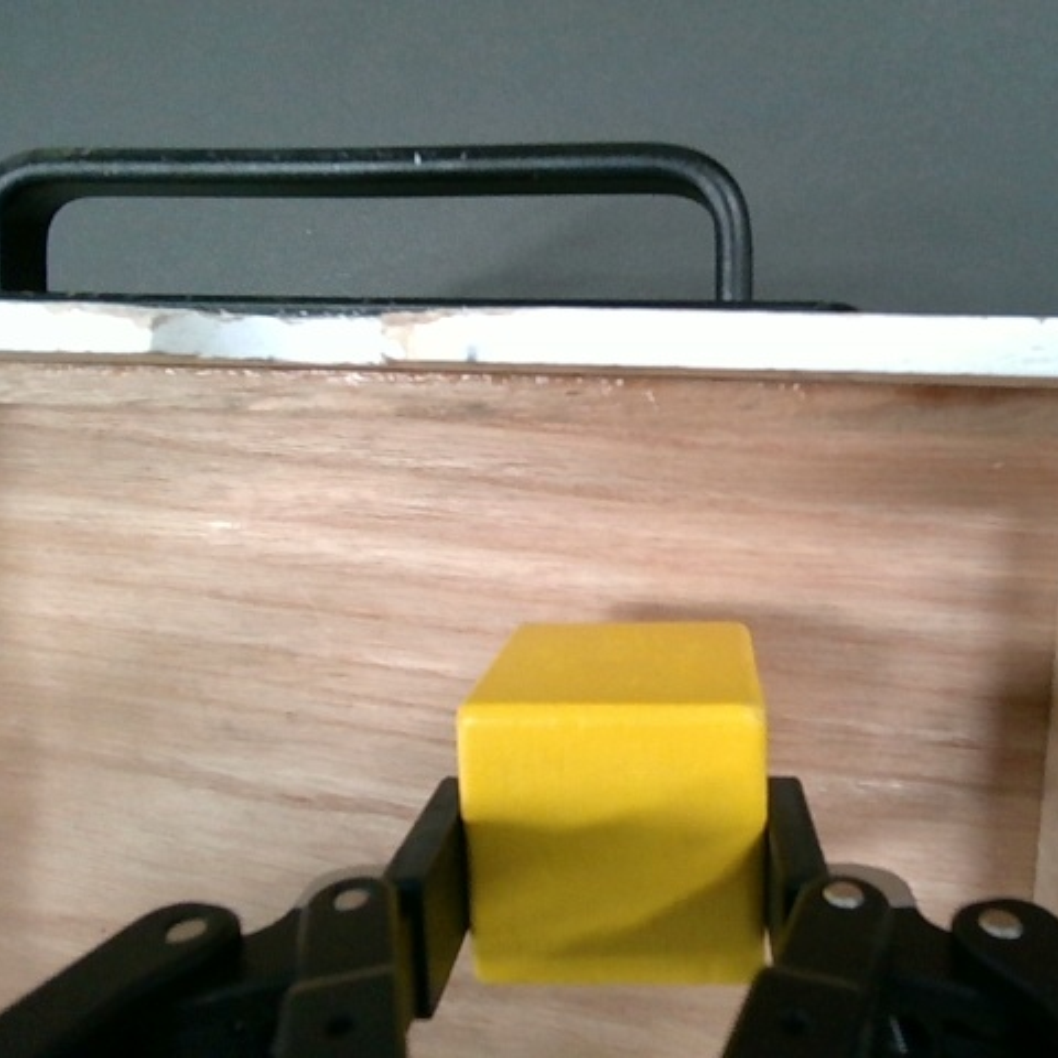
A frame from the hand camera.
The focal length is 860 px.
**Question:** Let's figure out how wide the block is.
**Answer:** Looks like 4.8 cm.

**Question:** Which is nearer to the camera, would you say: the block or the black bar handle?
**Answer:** The block is nearer the lens.

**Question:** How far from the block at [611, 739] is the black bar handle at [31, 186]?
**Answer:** Straight line: 17.0 cm.

